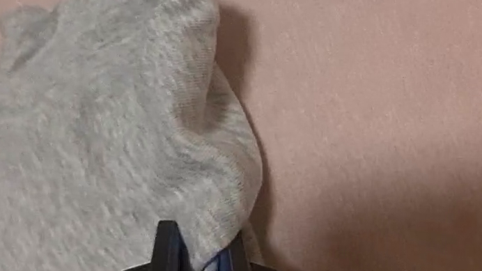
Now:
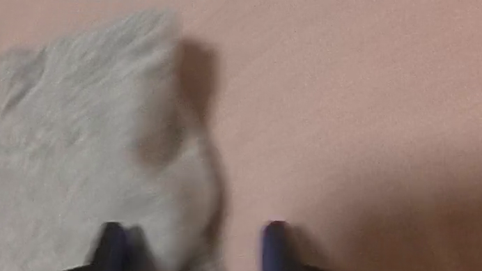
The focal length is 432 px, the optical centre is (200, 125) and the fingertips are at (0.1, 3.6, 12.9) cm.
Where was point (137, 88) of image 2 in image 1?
[177, 46]
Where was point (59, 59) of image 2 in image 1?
[74, 16]
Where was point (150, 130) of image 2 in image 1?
[192, 91]
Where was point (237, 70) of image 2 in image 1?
[272, 39]
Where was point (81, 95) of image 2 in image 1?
[100, 53]
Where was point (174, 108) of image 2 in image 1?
[213, 71]
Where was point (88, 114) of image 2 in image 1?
[109, 73]
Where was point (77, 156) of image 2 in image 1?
[96, 117]
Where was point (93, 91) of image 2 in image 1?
[115, 50]
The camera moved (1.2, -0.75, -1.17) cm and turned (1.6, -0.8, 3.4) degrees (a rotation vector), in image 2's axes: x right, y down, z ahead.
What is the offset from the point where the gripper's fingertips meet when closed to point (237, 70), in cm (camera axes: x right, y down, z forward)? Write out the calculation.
Match in image 1: (272, 39)
Lens distortion: small
With the camera's turn undone = (272, 39) rotated by (-1.6, 0.8, -3.4) degrees = (273, 47)
Shift in x = 273 − 237 = 36 px
Pixels from centre = 273 − 200 = 73 px
Depth = (focal length × move right − pixels from centre × move ahead) ÷ shift = (432 × 1.2 − 73 × (-1.17)) ÷ 36 = (518.4 − (-85.41)) ÷ 36 = 603.81 ÷ 36 = 16.8 cm
Right of the camera = (x − centre x) × depth ÷ focal length = (237 − 200) × 16.8 ÷ 432 = 1.4 cm
Down from the camera = (y − centre y) × depth ÷ focal length = (70 − 125) × 16.8 ÷ 432 = -2.1 cm
Offset = (right, down, depth) − fingertips = (1.4, -2.1, 16.8) − (0.1, 3.6, 12.9) = (1.3, -5.7, 3.9) cm
Between the fingers? no
